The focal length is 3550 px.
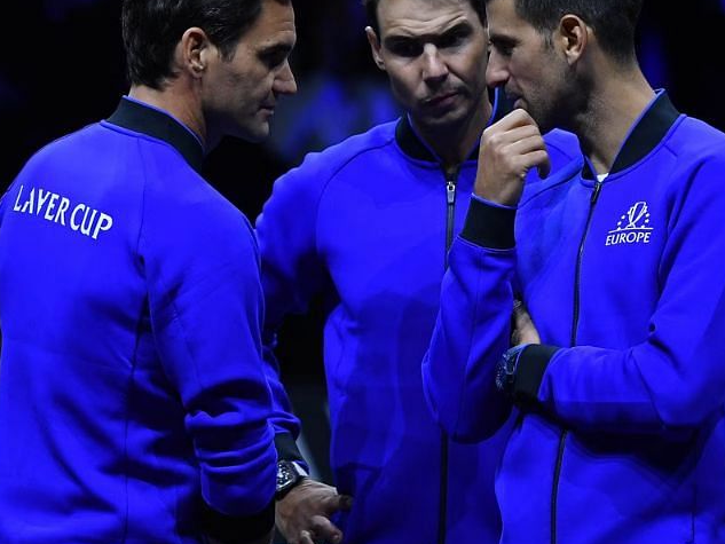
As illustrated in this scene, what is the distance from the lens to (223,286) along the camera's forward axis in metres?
5.69

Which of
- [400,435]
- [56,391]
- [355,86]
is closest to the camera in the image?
[56,391]

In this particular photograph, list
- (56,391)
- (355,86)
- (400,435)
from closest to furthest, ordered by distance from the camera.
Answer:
(56,391), (400,435), (355,86)

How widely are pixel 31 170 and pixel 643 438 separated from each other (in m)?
1.18

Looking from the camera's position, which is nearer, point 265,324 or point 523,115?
point 523,115

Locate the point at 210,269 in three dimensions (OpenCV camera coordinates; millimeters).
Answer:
(-243, -4, 5677)

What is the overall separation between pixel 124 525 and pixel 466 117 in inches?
65.1

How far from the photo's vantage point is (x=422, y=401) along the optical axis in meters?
6.98

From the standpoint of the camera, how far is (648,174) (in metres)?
5.82

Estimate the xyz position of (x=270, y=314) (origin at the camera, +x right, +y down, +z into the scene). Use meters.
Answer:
(-0.19, 0.09, 7.43)

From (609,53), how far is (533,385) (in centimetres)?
64

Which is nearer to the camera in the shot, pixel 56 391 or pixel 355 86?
pixel 56 391

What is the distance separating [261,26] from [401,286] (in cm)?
102

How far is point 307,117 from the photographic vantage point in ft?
54.4

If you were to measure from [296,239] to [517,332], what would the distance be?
52.9 inches

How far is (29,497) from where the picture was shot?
582cm

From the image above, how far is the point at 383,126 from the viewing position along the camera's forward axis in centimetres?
751

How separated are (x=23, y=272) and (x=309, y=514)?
1.16 metres

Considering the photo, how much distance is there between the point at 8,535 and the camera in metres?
5.83

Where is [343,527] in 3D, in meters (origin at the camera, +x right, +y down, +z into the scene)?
(-0.04, 0.50, 7.03)

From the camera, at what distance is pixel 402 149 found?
23.9 ft

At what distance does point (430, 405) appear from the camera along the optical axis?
6.23 meters

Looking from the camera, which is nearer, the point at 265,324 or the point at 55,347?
the point at 55,347
